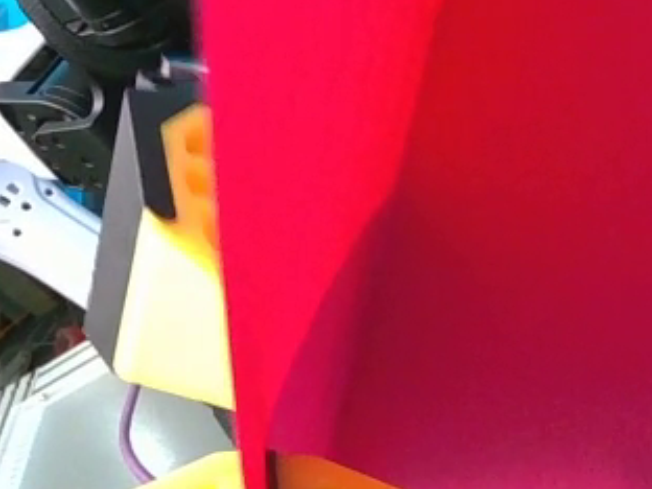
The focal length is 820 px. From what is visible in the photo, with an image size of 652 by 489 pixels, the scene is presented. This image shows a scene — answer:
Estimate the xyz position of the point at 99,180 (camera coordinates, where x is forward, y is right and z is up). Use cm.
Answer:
(31.9, -9.0, 2.5)

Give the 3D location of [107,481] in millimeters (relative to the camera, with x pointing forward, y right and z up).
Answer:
(799, -214, -232)

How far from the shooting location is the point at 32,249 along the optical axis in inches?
19.88

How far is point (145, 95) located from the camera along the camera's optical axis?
164 mm

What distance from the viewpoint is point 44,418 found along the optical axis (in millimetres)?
965

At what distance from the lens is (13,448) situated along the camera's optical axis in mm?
962

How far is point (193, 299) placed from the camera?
0.144m

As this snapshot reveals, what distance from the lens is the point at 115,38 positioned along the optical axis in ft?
0.819

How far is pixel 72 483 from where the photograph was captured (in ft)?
2.743

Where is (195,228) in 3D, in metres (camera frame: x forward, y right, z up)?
(0.147, -0.024, 0.003)

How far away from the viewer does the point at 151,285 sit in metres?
0.146

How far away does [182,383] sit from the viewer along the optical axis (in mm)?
152
